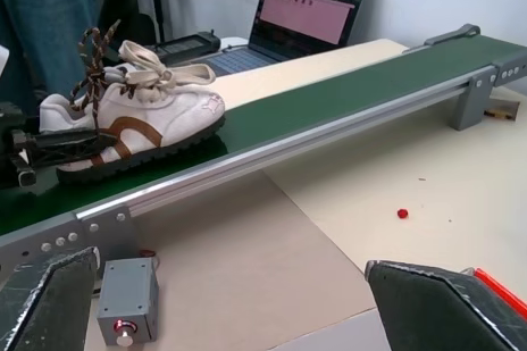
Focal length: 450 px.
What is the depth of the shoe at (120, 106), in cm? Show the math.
Actual size ≈ 15.0 cm
Edges: (50, 131), (213, 75)
Size in the image = √((213 − 50)² + (131 − 75)²) = 172 px
Depth = focal length × actual size ÷ size in the image = 450 × 15.0 ÷ 172 = 39.2 cm
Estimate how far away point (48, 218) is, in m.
0.347
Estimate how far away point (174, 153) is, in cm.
41.0
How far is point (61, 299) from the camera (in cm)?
8.0
